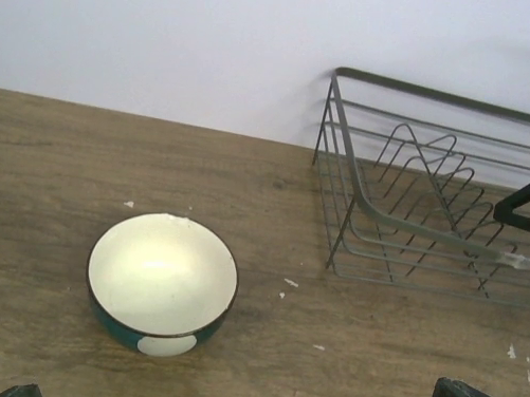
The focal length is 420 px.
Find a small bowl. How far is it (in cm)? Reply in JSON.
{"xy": [161, 271], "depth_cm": 35.9}
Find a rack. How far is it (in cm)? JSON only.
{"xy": [413, 185], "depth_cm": 56.3}
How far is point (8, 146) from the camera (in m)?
0.445
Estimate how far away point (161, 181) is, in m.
0.462
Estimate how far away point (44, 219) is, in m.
0.393
